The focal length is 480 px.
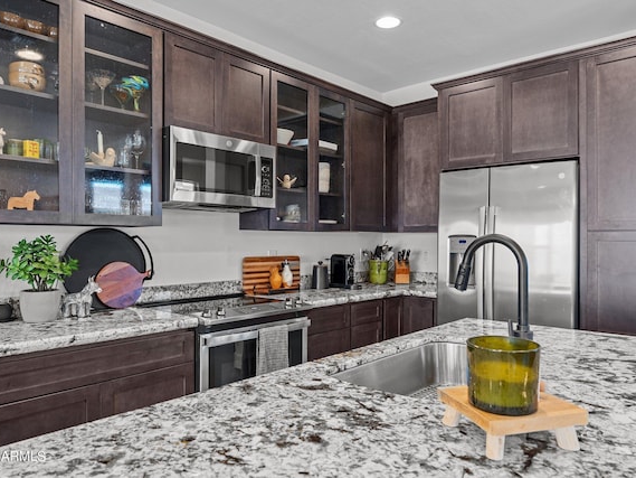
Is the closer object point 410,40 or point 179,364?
point 179,364

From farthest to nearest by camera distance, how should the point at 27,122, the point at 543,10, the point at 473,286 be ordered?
the point at 473,286
the point at 543,10
the point at 27,122

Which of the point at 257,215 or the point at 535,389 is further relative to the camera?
the point at 257,215

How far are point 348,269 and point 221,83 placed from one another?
1781 mm

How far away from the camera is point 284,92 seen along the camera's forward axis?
3.45 m

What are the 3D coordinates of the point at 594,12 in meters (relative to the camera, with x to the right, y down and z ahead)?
(1.70, -1.39, 2.92)

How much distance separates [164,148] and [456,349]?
1.91 m

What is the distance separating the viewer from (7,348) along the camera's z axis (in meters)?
1.80

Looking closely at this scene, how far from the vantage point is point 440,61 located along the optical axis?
3.77m

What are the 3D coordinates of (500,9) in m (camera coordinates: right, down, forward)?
(1.10, -1.39, 2.87)

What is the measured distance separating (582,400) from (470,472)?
51 centimetres

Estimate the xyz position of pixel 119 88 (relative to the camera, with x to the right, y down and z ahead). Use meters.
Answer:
(-1.07, -0.81, 2.59)

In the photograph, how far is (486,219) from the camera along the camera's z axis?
11.1 feet

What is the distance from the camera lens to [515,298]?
323cm

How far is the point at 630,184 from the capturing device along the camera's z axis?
2.91 m

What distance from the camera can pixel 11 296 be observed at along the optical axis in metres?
2.44

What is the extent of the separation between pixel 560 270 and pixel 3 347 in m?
3.03

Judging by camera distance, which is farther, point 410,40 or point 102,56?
point 410,40

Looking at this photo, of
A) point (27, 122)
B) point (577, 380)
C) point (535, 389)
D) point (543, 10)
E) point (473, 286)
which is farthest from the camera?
point (473, 286)

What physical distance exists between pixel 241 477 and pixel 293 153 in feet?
9.67

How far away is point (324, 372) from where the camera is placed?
1346 millimetres

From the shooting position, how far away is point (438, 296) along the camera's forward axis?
12.0ft

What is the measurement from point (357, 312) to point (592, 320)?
155cm
